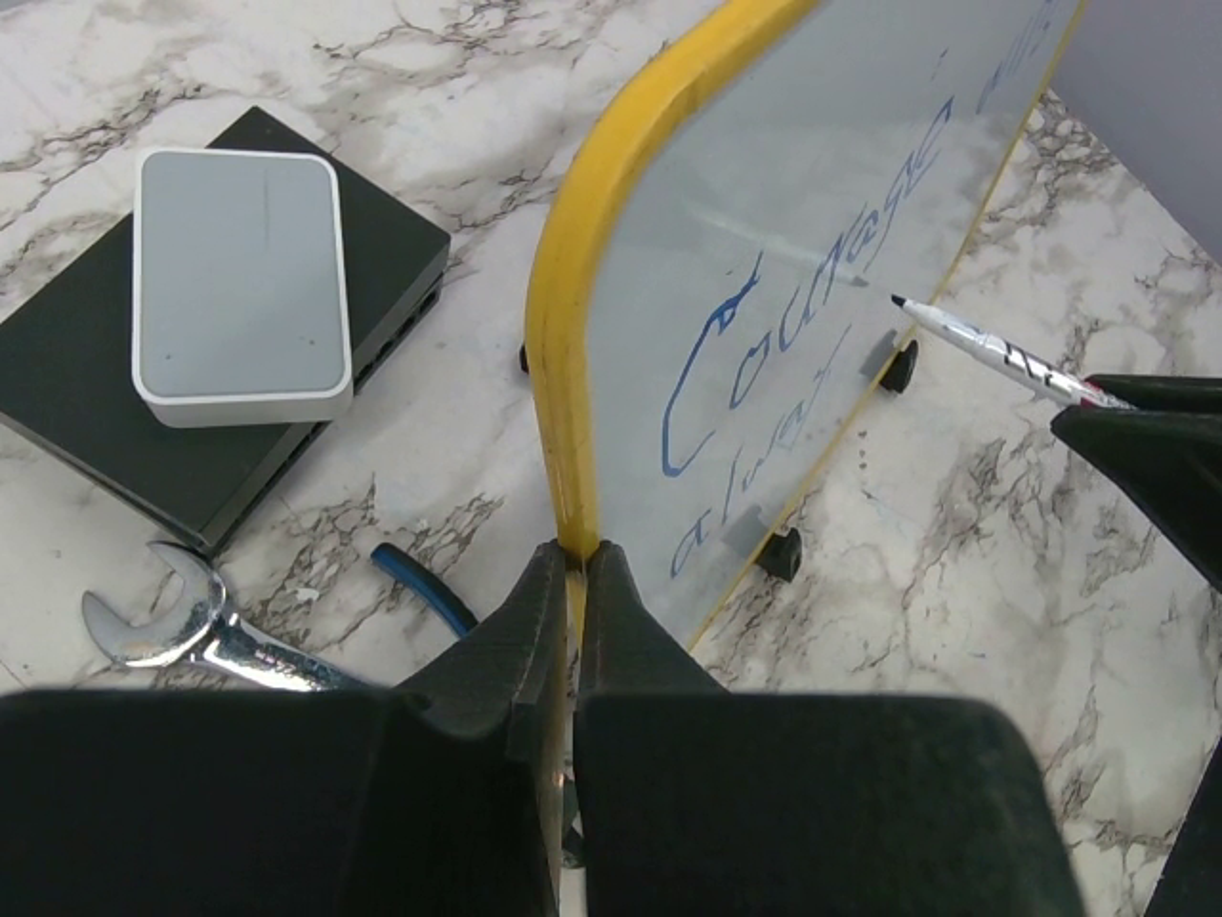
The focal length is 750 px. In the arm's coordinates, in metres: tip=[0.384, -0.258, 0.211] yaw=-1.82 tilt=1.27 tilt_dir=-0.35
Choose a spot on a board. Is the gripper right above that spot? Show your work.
Board: pixel (795, 170)
Where the gripper would land: (583, 562)
Offset right in the picture ≈ 0.023 m
Offset up in the picture ≈ 0.059 m
Picture right, in the arm's axes = (cos(yaw), sin(yaw)) = (cos(-1.82), sin(-1.82)) = (-0.247, -0.969)
Picture up, in the arm's axes = (-sin(yaw), cos(yaw)) = (0.969, -0.247)
Move = offset right × picture right + offset up × picture up = 0.023 × (-0.247, -0.969) + 0.059 × (0.969, -0.247) = (0.051, -0.037) m
New position = tip + move = (0.384, -0.258) + (0.051, -0.037) = (0.435, -0.295) m
Length of the move = √(0.051² + (-0.037)²) = 0.063 m
Lined up (within 0.02 m)? 0.063 ≥ 0.02, so no
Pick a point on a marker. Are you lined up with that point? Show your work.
Marker: pixel (995, 352)
Where the gripper would land: (583, 562)
Offset right in the picture ≈ 0.149 m
Offset up in the picture ≈ 0.091 m
Picture right, in the arm's axes = (cos(yaw), sin(yaw)) = (cos(-1.82), sin(-1.82)) = (-0.247, -0.969)
Picture up, in the arm's axes = (-sin(yaw), cos(yaw)) = (0.969, -0.247)
Move = offset right × picture right + offset up × picture up = 0.149 × (-0.247, -0.969) + 0.091 × (0.969, -0.247) = (0.051, -0.167) m
New position = tip + move = (0.384, -0.258) + (0.051, -0.167) = (0.435, -0.425) m
Length of the move = √(0.051² + (-0.167)²) = 0.175 m
Lined up (within 0.02 m)? 0.175 ≥ 0.02, so no
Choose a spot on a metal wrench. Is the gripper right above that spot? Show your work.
Metal wrench: pixel (201, 631)
Where the gripper would land: (583, 562)
Offset right in the picture ≈ -0.107 m
Offset up in the picture ≈ 0.011 m (measured parallel to the ground, though from here the point appears below the landing spot)
Picture right, in the arm's axes = (cos(yaw), sin(yaw)) = (cos(-1.82), sin(-1.82)) = (-0.247, -0.969)
Picture up, in the arm's axes = (-sin(yaw), cos(yaw)) = (0.969, -0.247)
Move = offset right × picture right + offset up × picture up = -0.107 × (-0.247, -0.969) + 0.011 × (0.969, -0.247) = (0.037, 0.101) m
New position = tip + move = (0.384, -0.258) + (0.037, 0.101) = (0.421, -0.157) m
Length of the move = √(0.037² + 0.101²) = 0.108 m
Lined up (within 0.02 m)? 0.108 ≥ 0.02, so no
